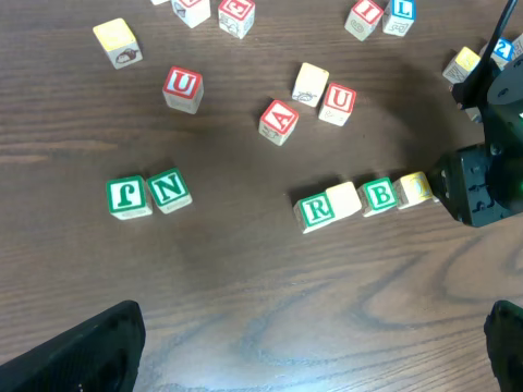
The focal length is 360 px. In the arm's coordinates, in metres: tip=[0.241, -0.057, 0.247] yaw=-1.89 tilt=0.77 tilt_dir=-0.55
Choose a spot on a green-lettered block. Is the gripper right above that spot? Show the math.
Green-lettered block: at (168, 188)
Spot straight below the gripper: (251, 306)
Offset right in the image: about -0.082 m
Offset up in the image: about 0.100 m
Image right, in the arm's axes = (cos(yaw), sin(yaw)) = (cos(-1.89), sin(-1.89)) = (-0.314, -0.949)
Image up, in the arm's axes = (-sin(yaw), cos(yaw)) = (0.949, -0.314)
Move = offset right * image right + offset up * image up = -0.082 * (-0.314, -0.949) + 0.100 * (0.949, -0.314) = (0.121, 0.046) m
Goal = tip + move = (0.241, -0.057) + (0.121, 0.046) = (0.362, -0.011) m
Length of the move = sqrt(0.121^2 + 0.046^2) = 0.129 m
Lined up (within 0.02 m)? 0.129 >= 0.02, so no
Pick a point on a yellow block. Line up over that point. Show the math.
Yellow block: at (114, 34)
Spot straight below the gripper: (251, 306)
Offset right in the image: about -0.149 m
Offset up in the image: about 0.253 m
Image right, in the arm's axes = (cos(yaw), sin(yaw)) = (cos(-1.89), sin(-1.89)) = (-0.314, -0.949)
Image up, in the arm's axes = (-sin(yaw), cos(yaw)) = (0.949, -0.314)
Move = offset right * image right + offset up * image up = -0.149 * (-0.314, -0.949) + 0.253 * (0.949, -0.314) = (0.287, 0.062) m
Goal = tip + move = (0.241, -0.057) + (0.287, 0.062) = (0.528, 0.005) m
Length of the move = sqrt(0.287^2 + 0.062^2) = 0.294 m
Lined up before the move (within 0.02 m)? 0.294 >= 0.02, so no
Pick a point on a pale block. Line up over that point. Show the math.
Pale block: at (313, 76)
Spot straight below the gripper: (251, 306)
Offset right in the image: about 0.049 m
Offset up in the image: about 0.234 m
Image right, in the arm's axes = (cos(yaw), sin(yaw)) = (cos(-1.89), sin(-1.89)) = (-0.314, -0.949)
Image up, in the arm's axes = (-sin(yaw), cos(yaw)) = (0.949, -0.314)
Move = offset right * image right + offset up * image up = 0.049 * (-0.314, -0.949) + 0.234 * (0.949, -0.314) = (0.207, -0.120) m
Goal = tip + move = (0.241, -0.057) + (0.207, -0.120) = (0.448, -0.177) m
Length of the move = sqrt(0.207^2 + (-0.120)^2) = 0.239 m
Lined up before the move (within 0.02 m)? 0.239 >= 0.02, so no
